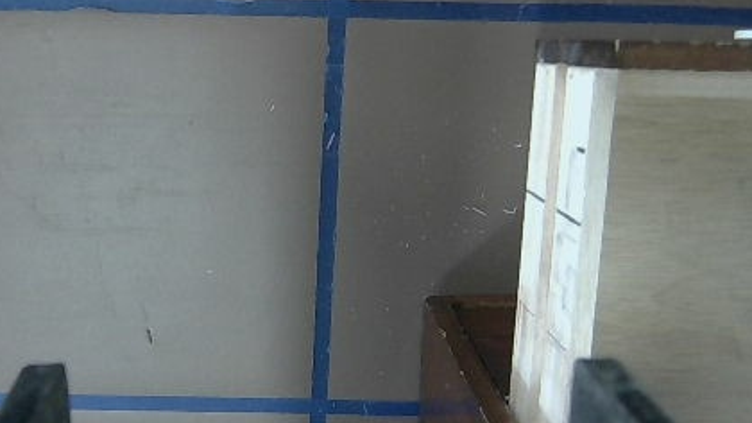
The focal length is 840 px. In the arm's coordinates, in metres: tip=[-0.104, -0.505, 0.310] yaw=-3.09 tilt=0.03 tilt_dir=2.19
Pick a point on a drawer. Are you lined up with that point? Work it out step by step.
Drawer: pixel (568, 189)
Spot straight below the gripper: (283, 107)
Offset right in the picture ~ 0.104 m
Offset up in the picture ~ -0.008 m
Picture right, in the arm's axes = (cos(yaw), sin(yaw)) = (cos(-3.09), sin(-3.09)) = (-0.999, -0.052)
Picture up, in the arm's axes = (-sin(yaw), cos(yaw)) = (0.052, -0.999)
Move = offset right * picture right + offset up * picture up = 0.104 * (-0.999, -0.052) + (-0.008) * (0.052, -0.999) = (-0.104, 0.003) m
New position = tip + move = (-0.104, -0.505) + (-0.104, 0.003) = (-0.208, -0.502) m
Length of the move = sqrt((-0.104)**2 + 0.003**2) = 0.104 m
Lined up (within 0.02 m)? 0.104 >= 0.02, so no
